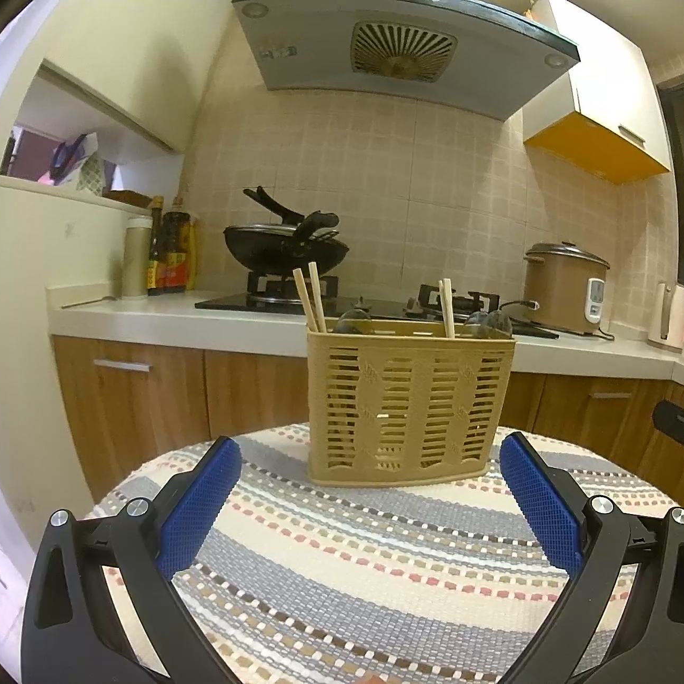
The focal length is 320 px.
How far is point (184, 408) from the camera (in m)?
0.49
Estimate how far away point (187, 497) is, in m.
0.07
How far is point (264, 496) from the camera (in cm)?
25.5
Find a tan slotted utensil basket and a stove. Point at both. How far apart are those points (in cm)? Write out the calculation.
Tan slotted utensil basket: at (404, 402), depth ≈ 26.6 cm
Stove: at (267, 293), depth ≈ 71.5 cm
Offset across the image ≈ 31.8 cm
Depth offset = 71.5 - 26.6 = 44.9 cm
Straight-line distance = √(offset across the image² + depth offset²) = √(31.8² + 44.9²) = 55.0 cm
